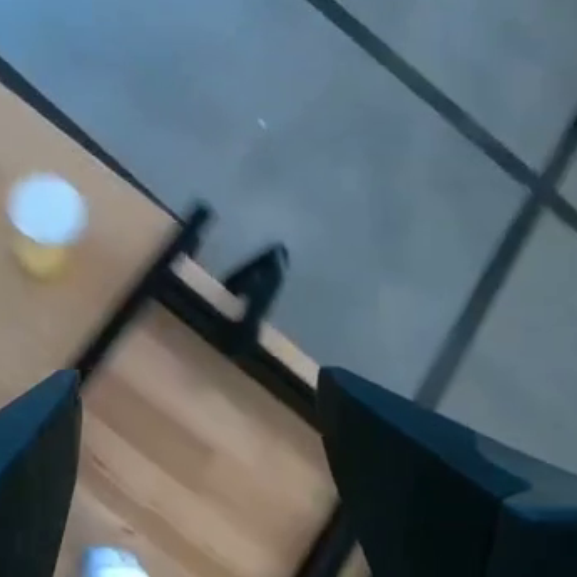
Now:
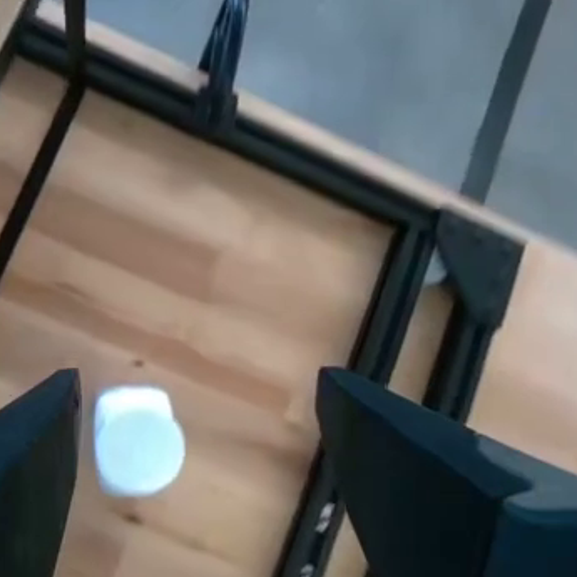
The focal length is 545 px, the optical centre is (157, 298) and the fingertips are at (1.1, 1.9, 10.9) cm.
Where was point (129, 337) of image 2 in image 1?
[124, 506]
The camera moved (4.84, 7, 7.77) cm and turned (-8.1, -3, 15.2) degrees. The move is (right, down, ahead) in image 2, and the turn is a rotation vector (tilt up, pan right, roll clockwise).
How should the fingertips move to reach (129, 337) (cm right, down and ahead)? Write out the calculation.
Match in image 1: (124, 506)
Lens distortion: small
Without the rotation = (124, 506) rotated by (8.1, 3, -15.2) degrees = (197, 420)
Shift in y = 420 - 337 = 83 px
Pixels from centre = 420 - 298 = 122 px
Depth = (focal length · move down - pixels from centre · move ahead) / shift = (545 · 7 - 122 · 7.77) / 83 = (3815 - 947.94) / 83 = 2867.06 / 83 = 34.5 cm
Right of the camera = (x - centre x) · depth / focal length = (129 - 157) · 34.5 / 545 = -1.8 cm
Down from the camera = (y - centre y) · depth / focal length = (337 - 298) · 34.5 / 545 = 2.5 cm
From the fingertips = (right, down, depth) - fingertips = (-1.8, 2.5, 34.5) - (1.1, 1.9, 10.9) = (-2.9, 0.6, 23.6) cm
Between the fingers? no
